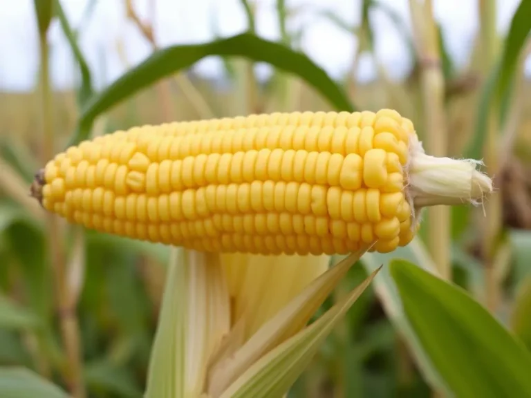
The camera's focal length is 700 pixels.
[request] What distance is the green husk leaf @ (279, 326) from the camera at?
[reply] 34.6 centimeters
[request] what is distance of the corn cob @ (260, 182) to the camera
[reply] 31.9 centimeters
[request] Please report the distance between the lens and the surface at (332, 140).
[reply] 31.0 centimeters
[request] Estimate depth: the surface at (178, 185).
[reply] 34.0 centimeters
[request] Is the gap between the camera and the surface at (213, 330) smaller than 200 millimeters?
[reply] no
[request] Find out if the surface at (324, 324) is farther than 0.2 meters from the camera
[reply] yes
